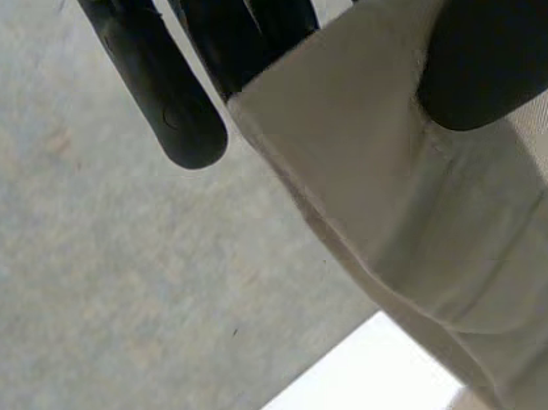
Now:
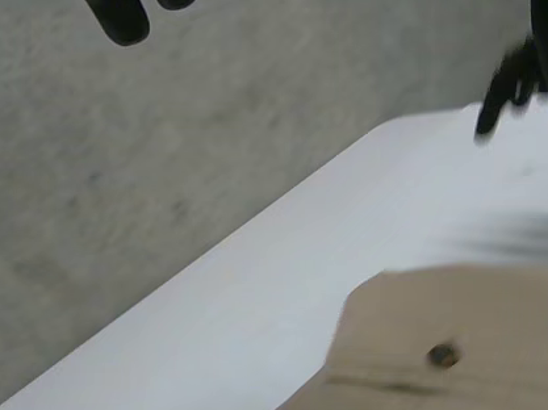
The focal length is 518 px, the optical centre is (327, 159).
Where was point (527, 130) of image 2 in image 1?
out of view
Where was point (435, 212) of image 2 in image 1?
out of view
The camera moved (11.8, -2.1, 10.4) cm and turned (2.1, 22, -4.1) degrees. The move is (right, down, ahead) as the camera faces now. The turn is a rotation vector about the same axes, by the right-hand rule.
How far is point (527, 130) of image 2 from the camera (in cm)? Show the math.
In image 1: out of view, so can't triangulate
Depth ≈ 64.5 cm
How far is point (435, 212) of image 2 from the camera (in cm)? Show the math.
In image 1: out of view, so can't triangulate
Depth ≈ 55.0 cm
